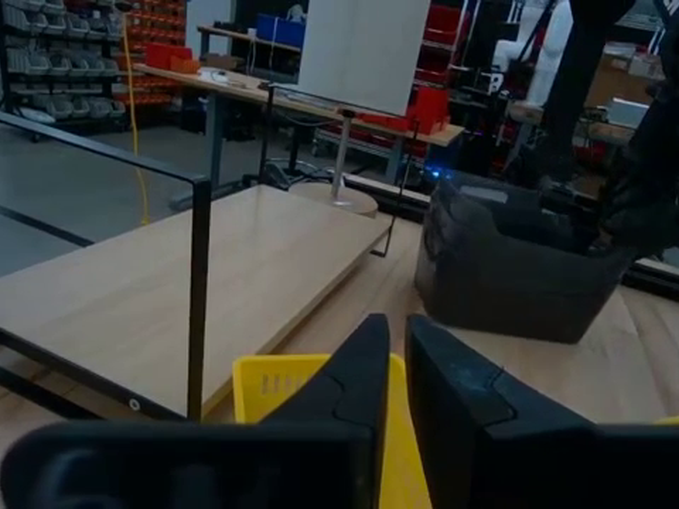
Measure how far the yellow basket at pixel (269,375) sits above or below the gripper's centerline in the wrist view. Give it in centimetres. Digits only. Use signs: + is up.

-12

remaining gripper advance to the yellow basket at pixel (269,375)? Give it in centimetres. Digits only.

15

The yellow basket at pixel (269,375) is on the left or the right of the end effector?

left

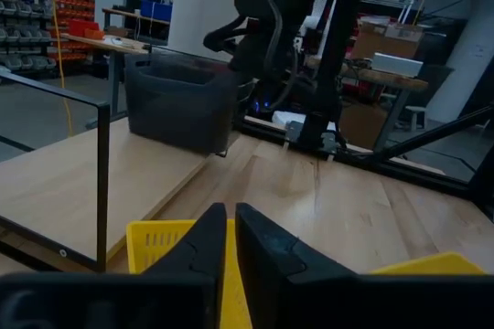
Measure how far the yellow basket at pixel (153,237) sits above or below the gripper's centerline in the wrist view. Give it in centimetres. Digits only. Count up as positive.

-11

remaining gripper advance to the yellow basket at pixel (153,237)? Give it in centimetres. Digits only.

16

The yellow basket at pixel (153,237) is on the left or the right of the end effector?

left

